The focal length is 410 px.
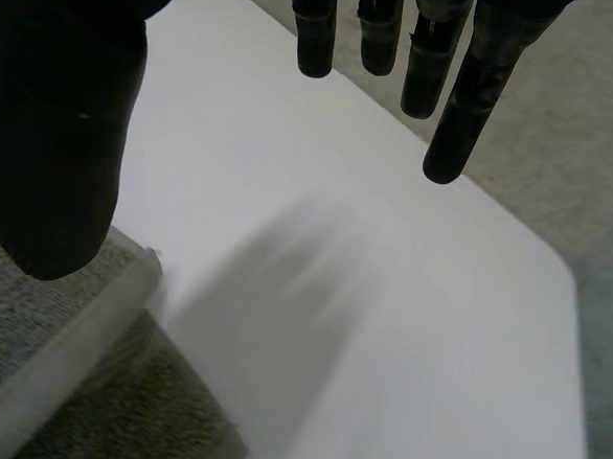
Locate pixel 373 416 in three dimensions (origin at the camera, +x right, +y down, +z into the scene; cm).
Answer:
(4.1, 11.5, 25.6)

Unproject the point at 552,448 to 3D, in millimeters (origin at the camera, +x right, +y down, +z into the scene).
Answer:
(186, 165, 316)

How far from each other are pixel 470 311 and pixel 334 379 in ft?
0.57

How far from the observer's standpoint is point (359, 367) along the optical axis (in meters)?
0.27

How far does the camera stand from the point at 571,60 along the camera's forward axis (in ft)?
1.55

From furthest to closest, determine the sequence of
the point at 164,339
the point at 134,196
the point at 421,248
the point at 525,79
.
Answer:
the point at 525,79, the point at 421,248, the point at 134,196, the point at 164,339

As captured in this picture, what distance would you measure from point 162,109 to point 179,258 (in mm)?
150

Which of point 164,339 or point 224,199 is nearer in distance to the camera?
point 164,339

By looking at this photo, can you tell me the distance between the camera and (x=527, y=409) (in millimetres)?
329

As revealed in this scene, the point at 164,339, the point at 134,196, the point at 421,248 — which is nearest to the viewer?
the point at 164,339

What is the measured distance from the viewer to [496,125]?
0.54m

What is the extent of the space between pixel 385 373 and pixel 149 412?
15.4cm

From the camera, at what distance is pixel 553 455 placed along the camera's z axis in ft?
1.02

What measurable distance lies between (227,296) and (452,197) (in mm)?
351

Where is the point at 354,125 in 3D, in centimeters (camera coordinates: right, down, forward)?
(5.8, -12.7, 50.6)

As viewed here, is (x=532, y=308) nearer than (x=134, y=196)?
No

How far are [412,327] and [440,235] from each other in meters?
0.14

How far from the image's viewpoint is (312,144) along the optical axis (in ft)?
1.39

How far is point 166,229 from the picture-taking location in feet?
0.88

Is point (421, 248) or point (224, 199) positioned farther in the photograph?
point (421, 248)

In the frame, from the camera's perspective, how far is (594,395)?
0.63 meters

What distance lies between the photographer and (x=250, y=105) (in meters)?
0.41

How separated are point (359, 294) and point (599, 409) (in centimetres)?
56.6
